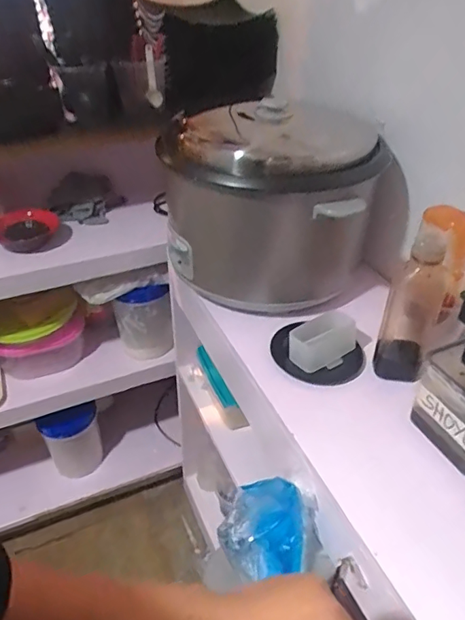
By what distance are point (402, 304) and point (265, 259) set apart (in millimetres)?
228

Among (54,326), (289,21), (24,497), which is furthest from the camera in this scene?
(24,497)

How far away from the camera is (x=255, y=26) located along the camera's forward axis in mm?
1066

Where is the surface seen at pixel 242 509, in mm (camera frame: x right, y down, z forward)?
(13, 257, 623)

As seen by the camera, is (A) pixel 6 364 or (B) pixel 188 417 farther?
(B) pixel 188 417

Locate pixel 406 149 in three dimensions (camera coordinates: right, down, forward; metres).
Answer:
(0.280, -0.258, 0.781)

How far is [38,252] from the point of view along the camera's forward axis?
0.990m

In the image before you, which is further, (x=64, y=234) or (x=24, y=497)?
(x=24, y=497)

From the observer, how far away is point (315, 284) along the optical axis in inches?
33.19

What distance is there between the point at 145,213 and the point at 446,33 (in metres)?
0.684

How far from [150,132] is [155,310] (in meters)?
0.402

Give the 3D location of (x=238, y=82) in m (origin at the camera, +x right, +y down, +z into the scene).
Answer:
(0.015, -0.533, 1.135)

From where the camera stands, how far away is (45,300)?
3.460 feet

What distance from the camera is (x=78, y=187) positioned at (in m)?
1.121

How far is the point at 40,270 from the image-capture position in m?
0.959

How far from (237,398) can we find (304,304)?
34.1cm

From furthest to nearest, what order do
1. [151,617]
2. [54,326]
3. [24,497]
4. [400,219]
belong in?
[24,497] → [54,326] → [400,219] → [151,617]

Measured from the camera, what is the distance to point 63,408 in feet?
3.885

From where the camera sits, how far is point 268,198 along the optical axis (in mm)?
675

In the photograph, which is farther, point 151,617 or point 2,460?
point 2,460

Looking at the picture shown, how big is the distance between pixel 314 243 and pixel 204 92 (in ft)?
1.809

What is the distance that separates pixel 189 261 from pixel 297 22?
23.61 inches

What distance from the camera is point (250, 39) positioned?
1079 millimetres
